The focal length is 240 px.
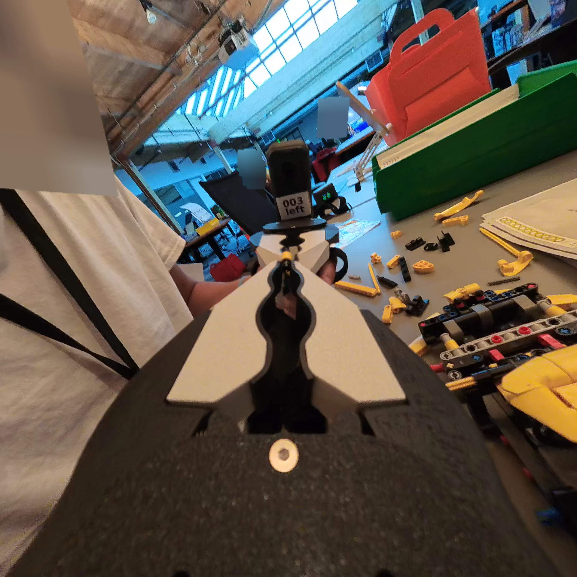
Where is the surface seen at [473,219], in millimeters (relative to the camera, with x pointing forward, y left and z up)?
(336, -257, 95)

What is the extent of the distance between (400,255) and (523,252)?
0.14 m

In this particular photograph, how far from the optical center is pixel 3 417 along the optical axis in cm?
18.6

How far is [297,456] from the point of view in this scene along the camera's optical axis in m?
0.05

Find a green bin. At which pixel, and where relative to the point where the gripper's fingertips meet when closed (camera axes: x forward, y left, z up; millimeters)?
(468,168), offset (231, -286, 175)

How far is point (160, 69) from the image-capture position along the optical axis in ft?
13.13

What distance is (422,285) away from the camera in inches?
11.06

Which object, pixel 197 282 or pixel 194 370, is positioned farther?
pixel 197 282

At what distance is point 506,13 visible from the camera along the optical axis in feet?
8.37

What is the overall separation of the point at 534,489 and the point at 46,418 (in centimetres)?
34.0

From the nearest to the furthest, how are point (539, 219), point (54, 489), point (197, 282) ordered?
point (54, 489) < point (539, 219) < point (197, 282)

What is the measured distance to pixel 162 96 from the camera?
471.9cm

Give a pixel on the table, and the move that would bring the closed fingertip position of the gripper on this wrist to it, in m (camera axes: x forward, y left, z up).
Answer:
[421,224], offset (0.252, -0.222, 0.092)

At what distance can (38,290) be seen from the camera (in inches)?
9.15

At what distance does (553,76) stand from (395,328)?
490 millimetres

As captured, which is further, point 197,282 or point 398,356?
point 197,282

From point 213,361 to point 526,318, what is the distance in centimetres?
21.7

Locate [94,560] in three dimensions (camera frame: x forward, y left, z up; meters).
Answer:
(0.038, 0.030, -0.042)

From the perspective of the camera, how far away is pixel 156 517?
0.137 ft
